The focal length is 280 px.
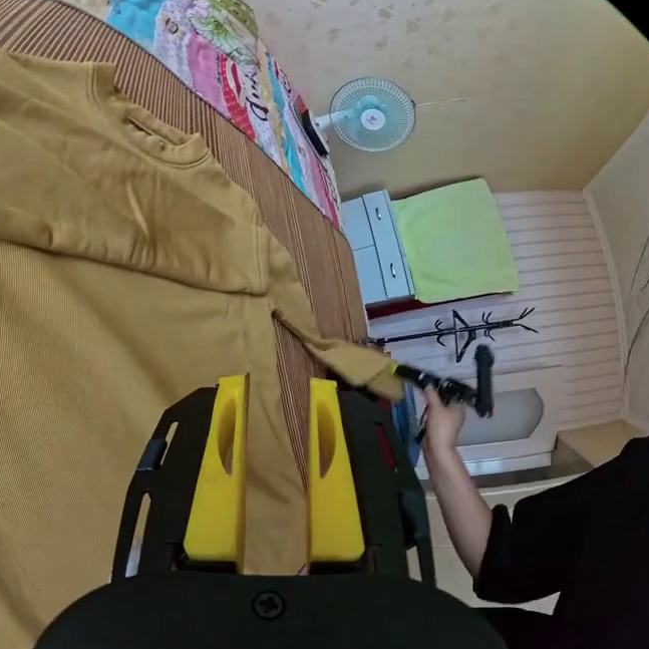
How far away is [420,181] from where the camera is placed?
2367 mm

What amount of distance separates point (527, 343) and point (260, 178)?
9.168ft

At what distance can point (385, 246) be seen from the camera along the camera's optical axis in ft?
7.685

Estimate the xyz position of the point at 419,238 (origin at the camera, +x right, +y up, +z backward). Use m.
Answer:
(0.835, 0.768, -2.414)

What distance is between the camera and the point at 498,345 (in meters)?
2.465

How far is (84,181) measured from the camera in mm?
190

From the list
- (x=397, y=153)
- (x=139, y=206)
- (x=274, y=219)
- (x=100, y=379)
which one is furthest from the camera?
(x=397, y=153)

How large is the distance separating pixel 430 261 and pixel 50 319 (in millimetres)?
2564

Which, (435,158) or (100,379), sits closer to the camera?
(100,379)

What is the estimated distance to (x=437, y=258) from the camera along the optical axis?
7.807 ft

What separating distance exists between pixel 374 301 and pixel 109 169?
2.205 meters

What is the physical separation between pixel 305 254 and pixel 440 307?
2111mm

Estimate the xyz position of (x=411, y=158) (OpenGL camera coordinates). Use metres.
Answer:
(0.714, 1.330, -2.062)

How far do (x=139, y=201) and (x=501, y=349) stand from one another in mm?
2911

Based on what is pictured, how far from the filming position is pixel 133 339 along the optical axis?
23.8 centimetres

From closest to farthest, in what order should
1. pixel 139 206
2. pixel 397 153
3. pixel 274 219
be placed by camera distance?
pixel 139 206, pixel 274 219, pixel 397 153

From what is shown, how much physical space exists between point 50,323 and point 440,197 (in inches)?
110.12

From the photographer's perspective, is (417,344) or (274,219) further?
(417,344)

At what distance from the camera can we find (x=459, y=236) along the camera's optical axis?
2331 millimetres

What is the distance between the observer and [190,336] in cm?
32.0

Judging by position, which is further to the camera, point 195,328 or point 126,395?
point 195,328

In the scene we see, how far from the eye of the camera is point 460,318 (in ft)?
8.231

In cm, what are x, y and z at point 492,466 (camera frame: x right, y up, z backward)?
(176.2, -132.3, -238.1)
